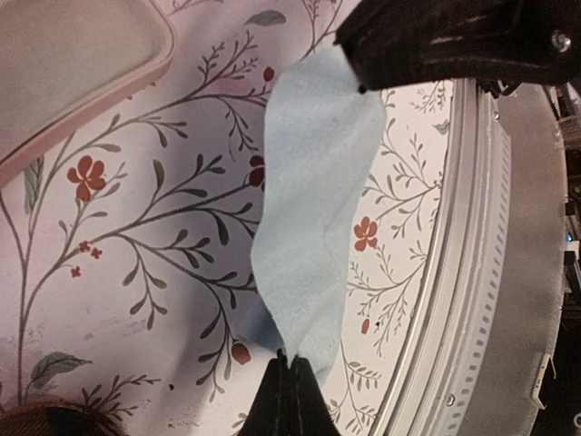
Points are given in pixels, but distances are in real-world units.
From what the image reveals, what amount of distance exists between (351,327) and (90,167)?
13.9cm

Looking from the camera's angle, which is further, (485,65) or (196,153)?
(196,153)

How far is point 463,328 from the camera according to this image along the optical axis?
0.200 metres

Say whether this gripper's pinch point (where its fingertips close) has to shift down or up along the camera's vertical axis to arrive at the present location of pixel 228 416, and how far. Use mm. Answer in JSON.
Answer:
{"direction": "down", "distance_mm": 36}

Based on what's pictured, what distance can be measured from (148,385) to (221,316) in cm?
4.1

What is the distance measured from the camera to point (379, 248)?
0.534ft

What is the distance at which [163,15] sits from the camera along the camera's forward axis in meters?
0.097

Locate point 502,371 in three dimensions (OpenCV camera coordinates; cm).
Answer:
(23.6, 17.4, 25.2)

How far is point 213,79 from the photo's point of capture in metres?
0.122

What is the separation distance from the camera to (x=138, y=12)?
0.097m

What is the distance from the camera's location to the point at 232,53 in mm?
128

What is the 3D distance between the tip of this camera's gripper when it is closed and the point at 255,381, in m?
0.037

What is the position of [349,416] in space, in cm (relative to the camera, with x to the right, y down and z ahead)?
(3.4, 11.3, 14.4)

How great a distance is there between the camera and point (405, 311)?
0.560 ft

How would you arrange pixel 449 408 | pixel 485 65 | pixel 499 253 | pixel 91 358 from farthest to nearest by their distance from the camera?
1. pixel 499 253
2. pixel 449 408
3. pixel 91 358
4. pixel 485 65

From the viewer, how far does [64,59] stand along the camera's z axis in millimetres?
88

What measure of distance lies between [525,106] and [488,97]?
17.6 cm

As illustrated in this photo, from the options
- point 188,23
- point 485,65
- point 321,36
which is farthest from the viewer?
point 321,36

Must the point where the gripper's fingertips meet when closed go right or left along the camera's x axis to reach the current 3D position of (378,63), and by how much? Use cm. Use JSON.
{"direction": "right", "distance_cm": 2.0}

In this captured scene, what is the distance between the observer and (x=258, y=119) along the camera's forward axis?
13.2cm

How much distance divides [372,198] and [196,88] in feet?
0.343

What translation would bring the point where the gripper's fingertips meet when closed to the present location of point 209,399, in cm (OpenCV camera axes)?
(-3.3, 2.5, 1.6)

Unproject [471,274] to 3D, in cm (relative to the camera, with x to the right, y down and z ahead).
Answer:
(14.5, 4.8, 21.2)

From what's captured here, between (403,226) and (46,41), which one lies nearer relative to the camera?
(46,41)

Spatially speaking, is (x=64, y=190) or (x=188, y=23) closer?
(x=64, y=190)

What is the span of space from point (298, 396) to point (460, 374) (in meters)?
0.206

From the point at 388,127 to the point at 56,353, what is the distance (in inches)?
7.86
